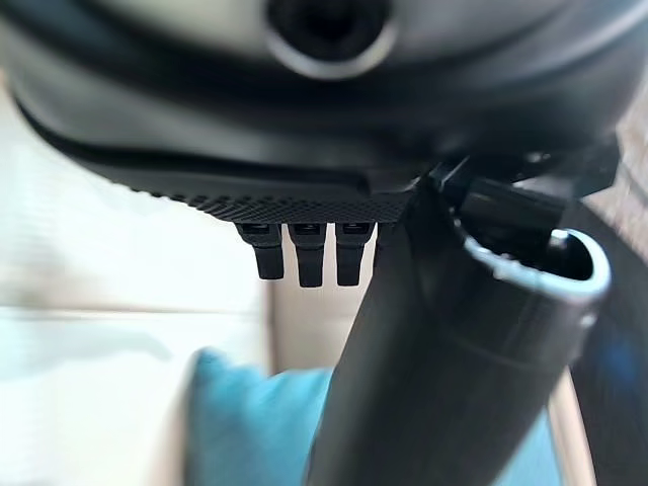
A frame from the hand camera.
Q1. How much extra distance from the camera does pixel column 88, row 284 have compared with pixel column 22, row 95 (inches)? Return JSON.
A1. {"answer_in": 6.6}

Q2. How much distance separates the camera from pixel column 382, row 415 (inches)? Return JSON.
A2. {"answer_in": 2.6}

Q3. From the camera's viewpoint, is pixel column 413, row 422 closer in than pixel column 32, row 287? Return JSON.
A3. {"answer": true}

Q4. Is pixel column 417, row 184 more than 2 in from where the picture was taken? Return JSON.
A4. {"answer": true}

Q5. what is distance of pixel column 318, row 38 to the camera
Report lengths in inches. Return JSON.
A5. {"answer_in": 1.7}

